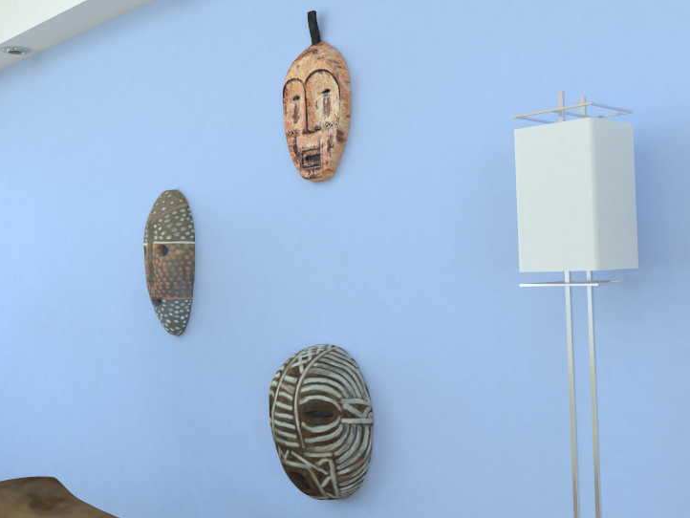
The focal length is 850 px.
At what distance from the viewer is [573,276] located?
6.53 ft

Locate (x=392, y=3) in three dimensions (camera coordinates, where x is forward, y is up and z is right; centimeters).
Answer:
(235, 71, 13)

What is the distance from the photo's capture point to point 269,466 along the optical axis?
9.04ft

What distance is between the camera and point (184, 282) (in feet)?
9.86

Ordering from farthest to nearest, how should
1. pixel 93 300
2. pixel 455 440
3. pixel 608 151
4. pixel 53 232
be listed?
pixel 53 232 → pixel 93 300 → pixel 455 440 → pixel 608 151

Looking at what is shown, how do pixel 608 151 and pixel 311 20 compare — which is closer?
pixel 608 151

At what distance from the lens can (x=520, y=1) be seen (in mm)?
2075

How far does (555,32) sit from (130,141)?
1857 millimetres

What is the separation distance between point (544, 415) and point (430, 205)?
2.02 ft

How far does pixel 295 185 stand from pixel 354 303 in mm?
432

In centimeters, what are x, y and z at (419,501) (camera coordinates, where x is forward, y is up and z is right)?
(233, -66, 20)

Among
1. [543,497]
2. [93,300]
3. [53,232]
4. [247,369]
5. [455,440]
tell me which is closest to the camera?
[543,497]

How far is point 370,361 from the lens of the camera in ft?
8.00

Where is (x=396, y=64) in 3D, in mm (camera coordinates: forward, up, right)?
(2349, 537, 140)

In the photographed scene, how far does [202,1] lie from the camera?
2957 millimetres

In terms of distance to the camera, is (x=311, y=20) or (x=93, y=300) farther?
(x=93, y=300)

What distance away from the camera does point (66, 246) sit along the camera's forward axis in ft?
12.1

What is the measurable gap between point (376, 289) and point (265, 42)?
0.91 metres

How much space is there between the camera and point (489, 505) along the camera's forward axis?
7.11 ft

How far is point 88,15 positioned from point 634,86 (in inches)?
89.0

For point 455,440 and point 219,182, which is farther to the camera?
point 219,182

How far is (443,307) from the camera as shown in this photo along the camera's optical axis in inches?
88.7

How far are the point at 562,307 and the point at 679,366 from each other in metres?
0.29
